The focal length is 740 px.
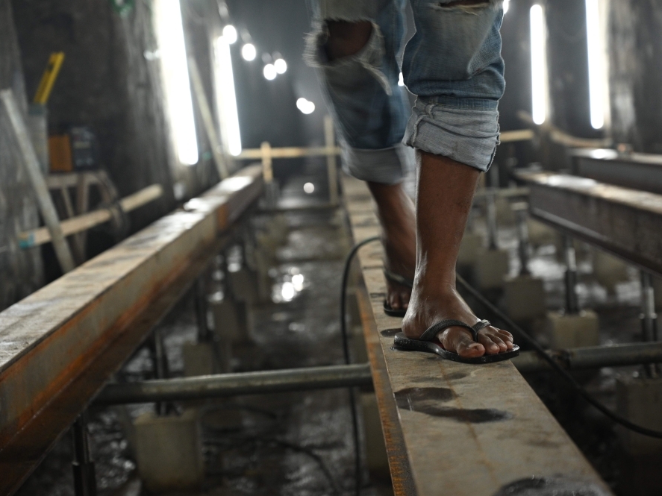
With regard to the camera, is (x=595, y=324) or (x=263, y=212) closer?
(x=595, y=324)

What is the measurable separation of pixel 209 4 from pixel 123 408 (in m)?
8.47

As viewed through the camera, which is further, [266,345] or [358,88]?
[266,345]

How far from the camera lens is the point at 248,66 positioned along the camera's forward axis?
15.0m

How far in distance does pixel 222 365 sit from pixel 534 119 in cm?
1091

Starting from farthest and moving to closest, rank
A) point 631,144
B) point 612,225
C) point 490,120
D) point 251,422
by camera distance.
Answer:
point 631,144
point 251,422
point 612,225
point 490,120

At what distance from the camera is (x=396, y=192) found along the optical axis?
2.17m

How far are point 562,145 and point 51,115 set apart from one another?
26.8 feet

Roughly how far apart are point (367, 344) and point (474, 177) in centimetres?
65

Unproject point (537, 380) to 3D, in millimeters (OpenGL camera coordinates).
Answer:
(1330, -850, -4732)

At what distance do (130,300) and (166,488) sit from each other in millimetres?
1135

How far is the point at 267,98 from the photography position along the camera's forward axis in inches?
626

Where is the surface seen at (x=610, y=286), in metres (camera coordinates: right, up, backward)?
(2.61, -0.36, -6.86)

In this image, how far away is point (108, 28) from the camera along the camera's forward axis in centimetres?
559

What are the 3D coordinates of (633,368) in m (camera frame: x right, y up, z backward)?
(1.89, -0.75, -4.58)

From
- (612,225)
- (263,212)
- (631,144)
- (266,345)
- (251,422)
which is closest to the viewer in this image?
(612,225)

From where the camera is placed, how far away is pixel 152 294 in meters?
3.18

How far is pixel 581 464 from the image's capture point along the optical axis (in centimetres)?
101

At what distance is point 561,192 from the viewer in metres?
4.40

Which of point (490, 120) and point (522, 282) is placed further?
point (522, 282)

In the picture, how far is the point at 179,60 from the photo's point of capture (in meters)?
8.76

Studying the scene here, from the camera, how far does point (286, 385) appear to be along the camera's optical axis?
2623 millimetres

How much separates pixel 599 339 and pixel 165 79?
480 cm
